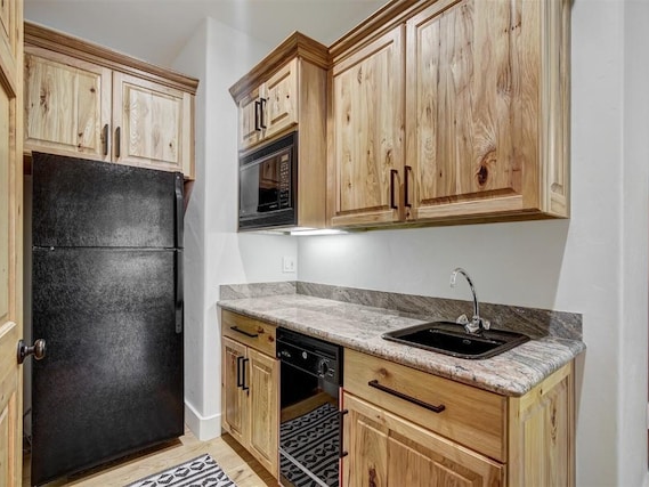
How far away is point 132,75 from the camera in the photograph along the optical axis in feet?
7.44

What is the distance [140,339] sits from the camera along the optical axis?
2114 mm

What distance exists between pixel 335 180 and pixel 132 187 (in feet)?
3.91

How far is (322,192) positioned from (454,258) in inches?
31.3

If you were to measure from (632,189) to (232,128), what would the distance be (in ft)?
7.40

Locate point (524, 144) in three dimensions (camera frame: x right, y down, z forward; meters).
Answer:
(0.68, -0.34, 1.19)

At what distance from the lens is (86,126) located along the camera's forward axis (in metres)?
2.13

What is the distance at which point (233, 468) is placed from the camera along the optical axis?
203 centimetres

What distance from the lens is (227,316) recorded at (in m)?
2.31

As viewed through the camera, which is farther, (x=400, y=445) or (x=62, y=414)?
(x=62, y=414)

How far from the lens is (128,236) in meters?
2.07

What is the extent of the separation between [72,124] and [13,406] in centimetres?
167

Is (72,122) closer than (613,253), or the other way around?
(613,253)

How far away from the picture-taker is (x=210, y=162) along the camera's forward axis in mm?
2366

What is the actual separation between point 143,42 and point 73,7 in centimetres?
46

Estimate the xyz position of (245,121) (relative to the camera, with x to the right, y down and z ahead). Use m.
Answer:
(-0.53, -0.82, 2.38)

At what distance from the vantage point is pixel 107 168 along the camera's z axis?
2021 millimetres

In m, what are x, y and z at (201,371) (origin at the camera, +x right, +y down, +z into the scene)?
(-0.82, 0.85, 2.37)

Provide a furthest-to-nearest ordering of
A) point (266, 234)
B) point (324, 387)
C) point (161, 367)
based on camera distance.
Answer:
1. point (266, 234)
2. point (161, 367)
3. point (324, 387)

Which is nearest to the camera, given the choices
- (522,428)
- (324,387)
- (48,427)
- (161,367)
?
(522,428)

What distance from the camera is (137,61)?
224 centimetres

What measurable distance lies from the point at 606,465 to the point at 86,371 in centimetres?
242

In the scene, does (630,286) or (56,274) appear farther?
(56,274)
